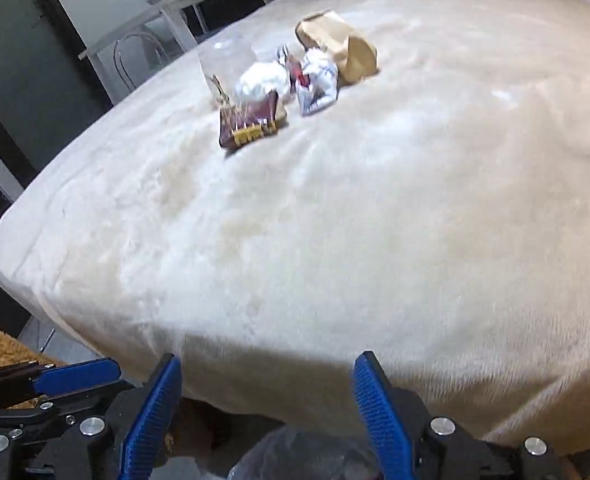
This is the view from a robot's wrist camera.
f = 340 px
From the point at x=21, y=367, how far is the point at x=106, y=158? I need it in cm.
About 27.1 centimeters

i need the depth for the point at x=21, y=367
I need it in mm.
About 160 millimeters

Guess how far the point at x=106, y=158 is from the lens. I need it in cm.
About 35.6 centimeters

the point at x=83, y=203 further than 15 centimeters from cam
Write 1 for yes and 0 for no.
1

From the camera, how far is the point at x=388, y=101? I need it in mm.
About 266 millimeters

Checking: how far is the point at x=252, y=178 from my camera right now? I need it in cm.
About 25.8 centimeters

